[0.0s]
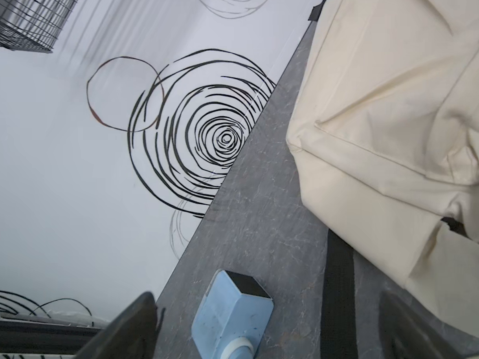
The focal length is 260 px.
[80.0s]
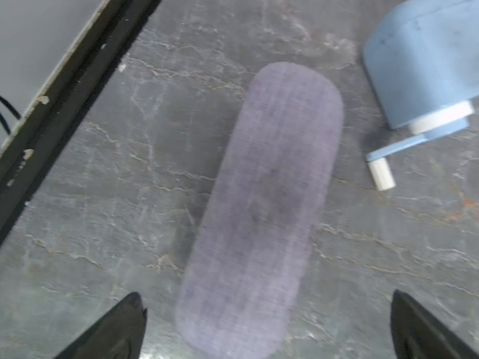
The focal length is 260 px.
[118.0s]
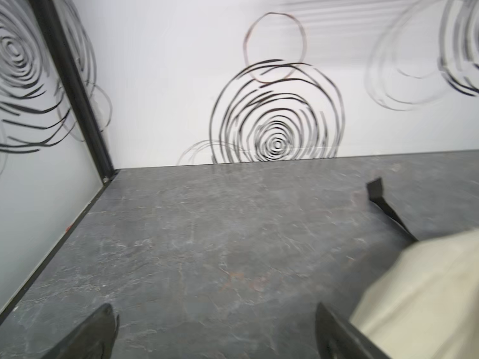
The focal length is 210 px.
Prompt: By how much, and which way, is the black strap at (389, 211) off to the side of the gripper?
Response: Just about 10.7 inches right.

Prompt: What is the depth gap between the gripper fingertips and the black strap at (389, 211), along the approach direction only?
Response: Estimated 8.8 inches.

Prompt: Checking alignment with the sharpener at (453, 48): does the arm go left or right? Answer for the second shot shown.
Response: The answer is right.

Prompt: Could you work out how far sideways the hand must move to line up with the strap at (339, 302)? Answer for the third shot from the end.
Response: About 2.3 inches right.

